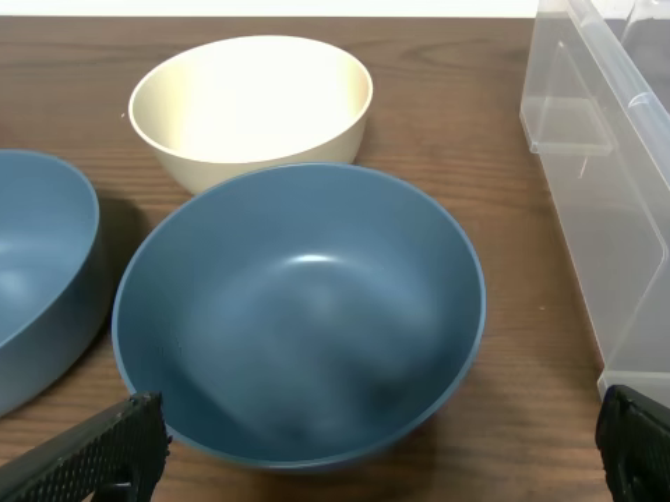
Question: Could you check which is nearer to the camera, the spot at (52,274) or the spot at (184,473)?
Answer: spot at (184,473)

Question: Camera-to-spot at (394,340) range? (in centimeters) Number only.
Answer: 25.6

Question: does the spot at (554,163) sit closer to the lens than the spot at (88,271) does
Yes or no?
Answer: No.

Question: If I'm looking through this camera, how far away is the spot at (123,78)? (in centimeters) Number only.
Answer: 47.4

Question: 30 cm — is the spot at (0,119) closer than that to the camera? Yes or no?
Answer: No.

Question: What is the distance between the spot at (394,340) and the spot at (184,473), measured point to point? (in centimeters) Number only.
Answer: 12.4

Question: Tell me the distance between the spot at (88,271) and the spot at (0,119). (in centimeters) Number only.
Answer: 30.3

